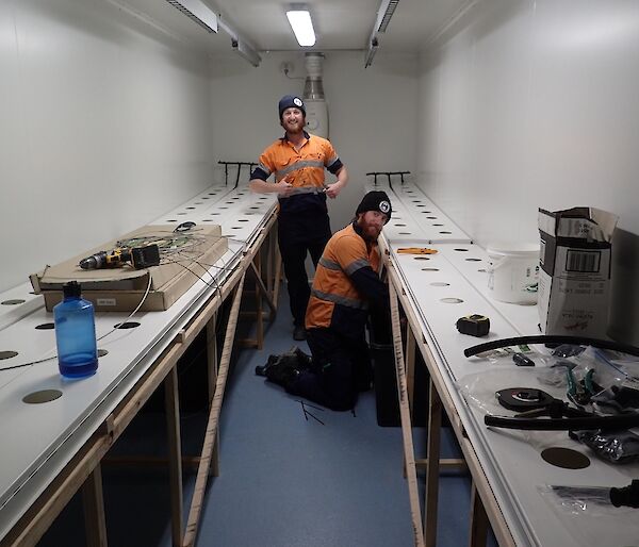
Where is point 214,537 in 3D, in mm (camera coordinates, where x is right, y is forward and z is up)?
(-363, 2076, -917)

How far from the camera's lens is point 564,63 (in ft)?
6.29

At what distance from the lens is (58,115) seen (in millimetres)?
2555

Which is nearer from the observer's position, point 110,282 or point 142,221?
point 110,282

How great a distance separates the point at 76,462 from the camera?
1.12 meters

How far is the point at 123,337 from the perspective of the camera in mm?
1638

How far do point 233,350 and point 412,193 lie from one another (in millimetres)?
2117

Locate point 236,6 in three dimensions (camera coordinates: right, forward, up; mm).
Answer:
(-483, 3510, 1562)

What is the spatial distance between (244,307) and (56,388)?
11.9 feet

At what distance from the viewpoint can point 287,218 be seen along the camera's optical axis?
404 centimetres

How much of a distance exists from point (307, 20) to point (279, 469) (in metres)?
2.71

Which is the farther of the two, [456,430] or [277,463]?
[277,463]

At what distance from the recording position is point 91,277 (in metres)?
1.87

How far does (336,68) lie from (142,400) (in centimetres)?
460

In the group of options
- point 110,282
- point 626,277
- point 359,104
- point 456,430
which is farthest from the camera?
point 359,104

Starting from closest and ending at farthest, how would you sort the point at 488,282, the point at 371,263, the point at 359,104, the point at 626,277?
the point at 626,277 < the point at 488,282 < the point at 371,263 < the point at 359,104

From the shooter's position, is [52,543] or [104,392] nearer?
[104,392]

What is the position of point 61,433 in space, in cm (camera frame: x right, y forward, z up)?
(-48, 110, -30)

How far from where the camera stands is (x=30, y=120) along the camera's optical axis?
2.33 meters

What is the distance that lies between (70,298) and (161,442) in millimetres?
1577

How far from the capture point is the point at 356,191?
5.69 m

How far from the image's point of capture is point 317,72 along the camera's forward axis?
5270mm

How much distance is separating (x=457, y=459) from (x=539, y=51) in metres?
1.64
